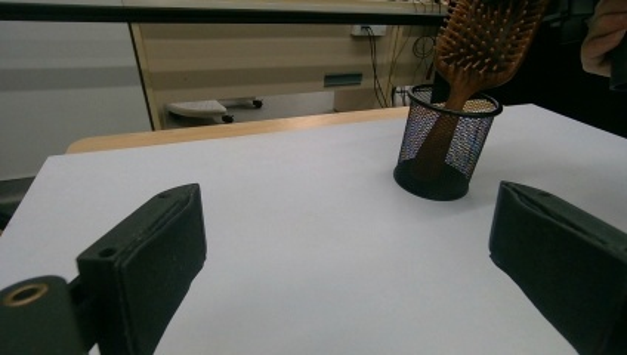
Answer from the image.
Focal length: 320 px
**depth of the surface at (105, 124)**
1.264 metres

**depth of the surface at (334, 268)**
0.248 metres

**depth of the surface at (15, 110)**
1.126 metres

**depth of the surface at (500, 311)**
0.222 metres

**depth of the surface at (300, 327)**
0.204 metres

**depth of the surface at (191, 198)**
0.084 metres

